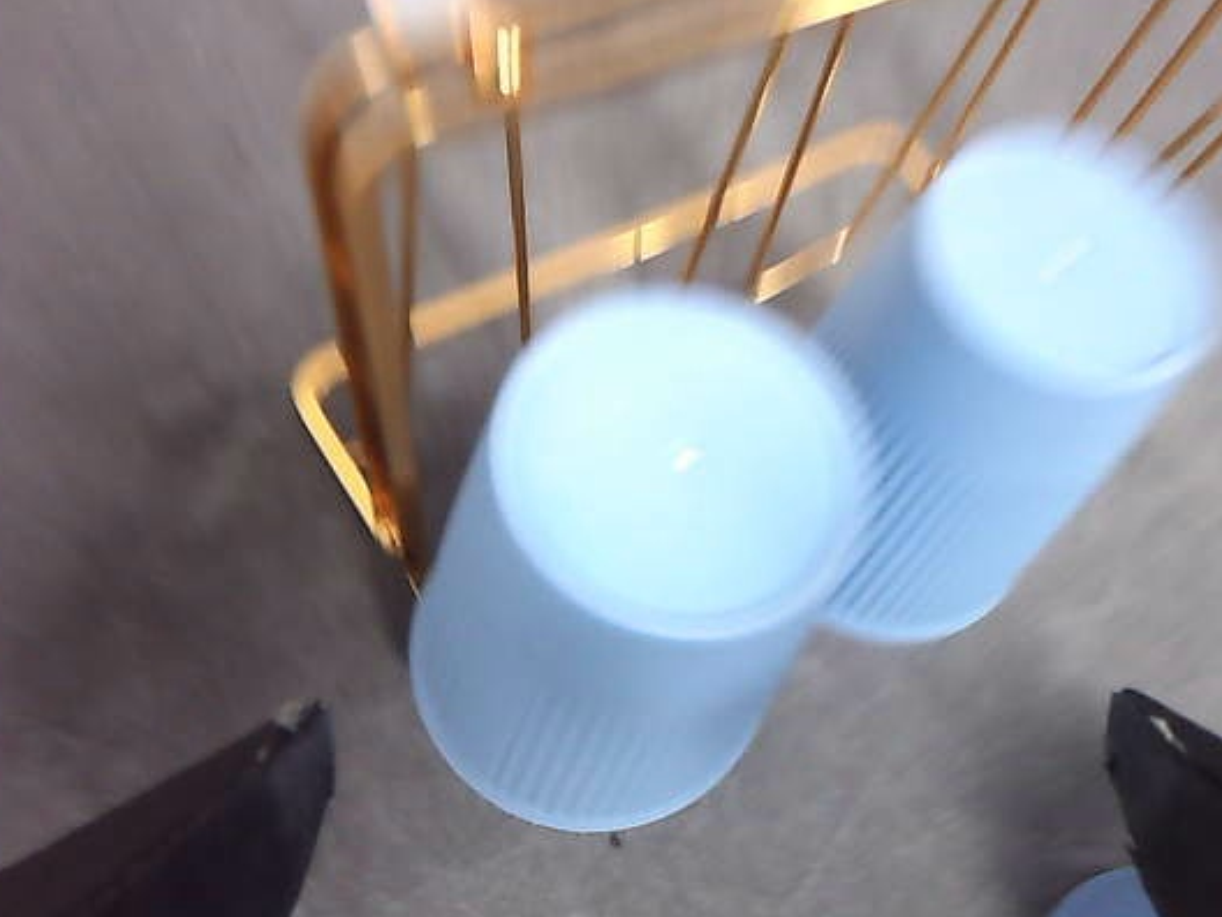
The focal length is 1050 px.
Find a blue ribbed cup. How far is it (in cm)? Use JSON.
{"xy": [1042, 299], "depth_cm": 18.7}
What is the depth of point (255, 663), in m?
0.273
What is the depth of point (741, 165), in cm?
37.4
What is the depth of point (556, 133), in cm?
36.4
